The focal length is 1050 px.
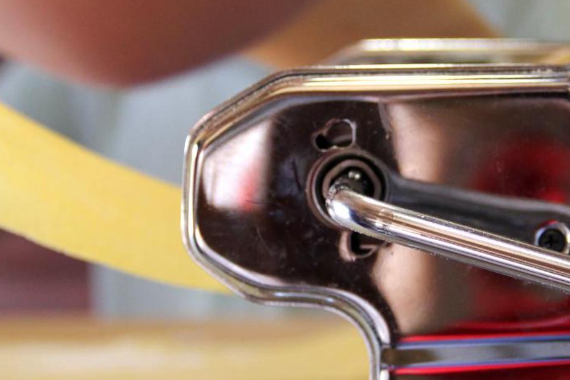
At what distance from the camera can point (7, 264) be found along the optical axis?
2067mm

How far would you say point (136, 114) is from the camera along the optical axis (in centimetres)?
127

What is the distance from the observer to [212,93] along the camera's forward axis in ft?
3.42

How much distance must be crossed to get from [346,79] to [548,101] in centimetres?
4

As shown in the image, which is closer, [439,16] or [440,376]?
[440,376]

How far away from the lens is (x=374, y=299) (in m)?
0.22

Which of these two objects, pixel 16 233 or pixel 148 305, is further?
pixel 148 305

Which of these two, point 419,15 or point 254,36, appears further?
point 419,15

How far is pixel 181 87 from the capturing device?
1.17 metres

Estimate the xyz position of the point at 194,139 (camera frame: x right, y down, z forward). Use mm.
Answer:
(-18, -10, 211)

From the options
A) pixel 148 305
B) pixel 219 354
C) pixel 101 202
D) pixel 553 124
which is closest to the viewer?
pixel 553 124

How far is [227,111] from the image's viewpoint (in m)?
0.21

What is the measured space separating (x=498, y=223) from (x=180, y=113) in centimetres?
104

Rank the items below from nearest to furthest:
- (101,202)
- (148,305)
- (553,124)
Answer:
(553,124)
(101,202)
(148,305)

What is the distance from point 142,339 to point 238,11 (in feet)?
1.63

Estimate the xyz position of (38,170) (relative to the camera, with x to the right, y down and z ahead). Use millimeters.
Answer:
(-62, -5, 271)

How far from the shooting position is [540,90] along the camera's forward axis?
0.20 meters

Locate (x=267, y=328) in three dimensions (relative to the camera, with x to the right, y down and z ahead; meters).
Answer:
(-0.01, 0.11, 0.80)

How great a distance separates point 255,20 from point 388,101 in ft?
0.28

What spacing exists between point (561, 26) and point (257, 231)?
1.13 meters

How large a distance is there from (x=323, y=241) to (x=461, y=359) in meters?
0.04

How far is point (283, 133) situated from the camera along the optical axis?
211mm

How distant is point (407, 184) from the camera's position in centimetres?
21
